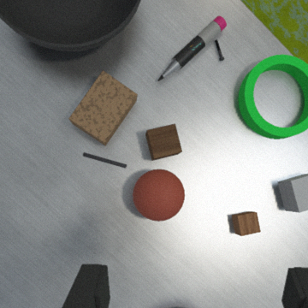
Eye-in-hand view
For the fingertips to be even with the box near <103, 108>, the arm must advance 27.5 cm.
In this image, the driver bit near <104, 160> sits on the gripper's left.
The forward distance from the fingertips along the gripper's pointing direction to the cube near <163, 142> is 26.7 cm.
